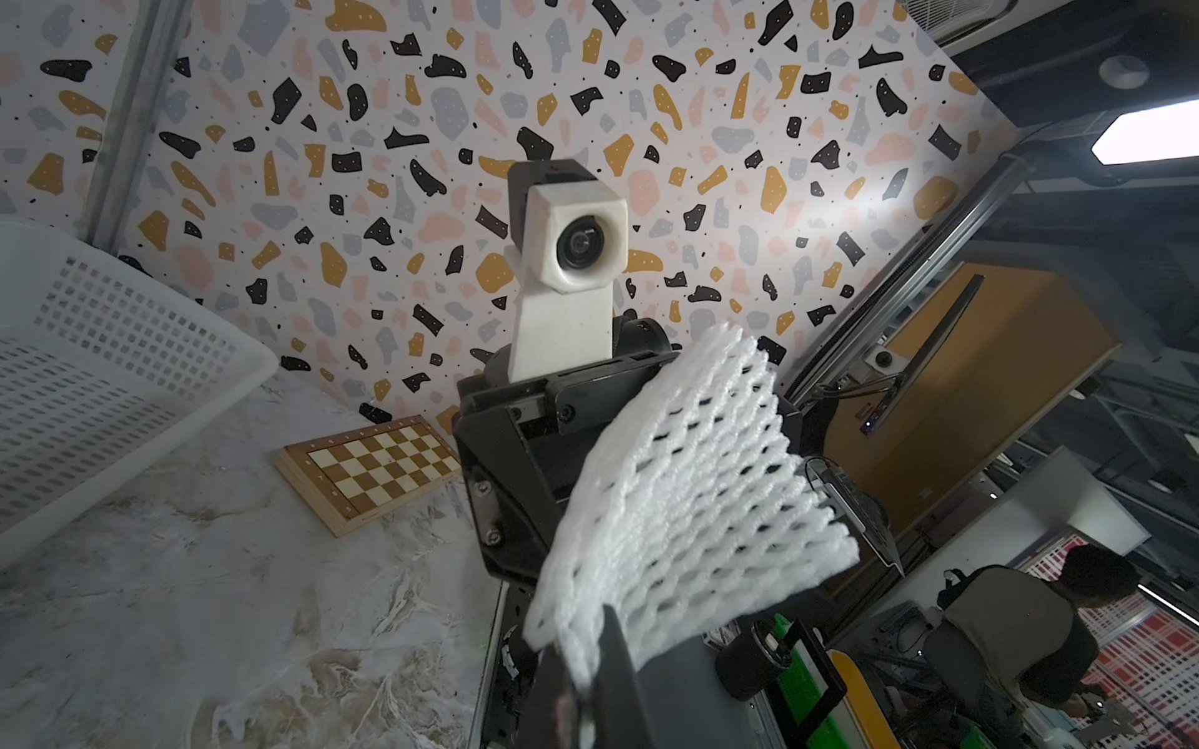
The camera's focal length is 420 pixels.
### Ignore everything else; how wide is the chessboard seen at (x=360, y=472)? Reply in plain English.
The span of the chessboard seen at (x=360, y=472) from edge to edge is 12.5cm.

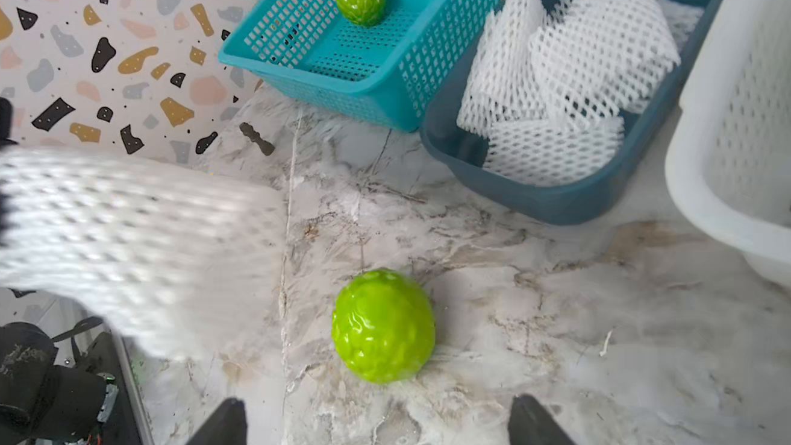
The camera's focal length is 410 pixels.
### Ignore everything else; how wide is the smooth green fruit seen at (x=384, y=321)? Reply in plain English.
The span of the smooth green fruit seen at (x=384, y=321) from edge to edge is 7.0cm.

